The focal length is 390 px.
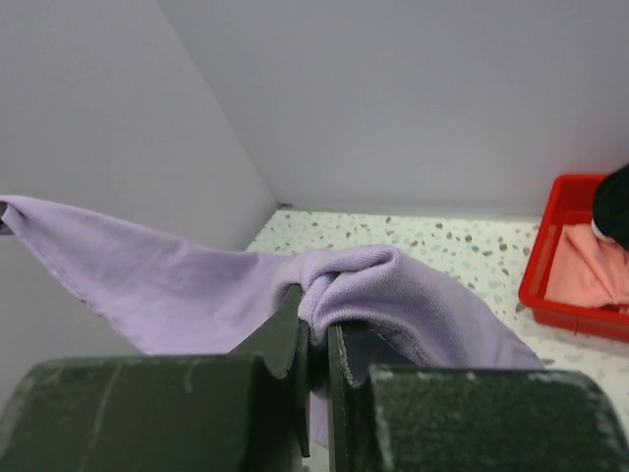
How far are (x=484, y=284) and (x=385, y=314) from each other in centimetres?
64.5

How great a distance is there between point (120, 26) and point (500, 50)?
73.8cm

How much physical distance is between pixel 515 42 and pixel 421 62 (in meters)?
0.149

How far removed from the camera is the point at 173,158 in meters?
0.918

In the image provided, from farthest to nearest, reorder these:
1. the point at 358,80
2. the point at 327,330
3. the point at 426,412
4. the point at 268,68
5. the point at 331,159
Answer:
the point at 331,159 > the point at 268,68 > the point at 358,80 > the point at 327,330 > the point at 426,412

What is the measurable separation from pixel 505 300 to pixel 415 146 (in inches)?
13.71

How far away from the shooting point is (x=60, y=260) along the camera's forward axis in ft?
1.115

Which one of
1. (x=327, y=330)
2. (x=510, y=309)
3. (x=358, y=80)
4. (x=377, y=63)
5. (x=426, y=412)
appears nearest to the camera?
(x=426, y=412)

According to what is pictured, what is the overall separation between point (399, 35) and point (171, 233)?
65.8 centimetres

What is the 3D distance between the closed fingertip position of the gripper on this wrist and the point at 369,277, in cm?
4.7

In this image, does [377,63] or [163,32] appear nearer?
[377,63]

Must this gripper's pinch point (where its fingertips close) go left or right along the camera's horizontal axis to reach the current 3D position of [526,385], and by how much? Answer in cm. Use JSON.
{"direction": "right", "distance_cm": 1.9}

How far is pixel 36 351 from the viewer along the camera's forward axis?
0.730 m

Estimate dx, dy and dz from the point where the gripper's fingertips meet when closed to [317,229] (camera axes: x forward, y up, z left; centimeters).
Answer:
(85.8, 5.0, 1.0)

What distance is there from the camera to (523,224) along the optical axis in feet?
2.453

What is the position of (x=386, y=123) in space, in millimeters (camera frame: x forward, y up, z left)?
(785, 241, -131)

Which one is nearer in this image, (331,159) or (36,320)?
(36,320)

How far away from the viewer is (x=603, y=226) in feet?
1.926

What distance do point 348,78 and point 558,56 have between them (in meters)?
0.356

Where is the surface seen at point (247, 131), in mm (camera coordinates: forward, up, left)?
(1020, 292, 199)

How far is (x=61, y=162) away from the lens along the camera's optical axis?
0.733 meters

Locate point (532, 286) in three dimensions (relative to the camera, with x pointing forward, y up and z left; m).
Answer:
(0.572, -0.066, -0.312)

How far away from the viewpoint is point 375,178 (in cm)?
91.4

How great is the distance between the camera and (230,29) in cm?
80.4

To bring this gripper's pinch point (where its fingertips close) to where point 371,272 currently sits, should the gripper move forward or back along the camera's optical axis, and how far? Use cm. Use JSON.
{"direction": "back", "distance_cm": 4.3}

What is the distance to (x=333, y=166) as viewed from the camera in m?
0.956

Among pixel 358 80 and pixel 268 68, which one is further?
pixel 268 68
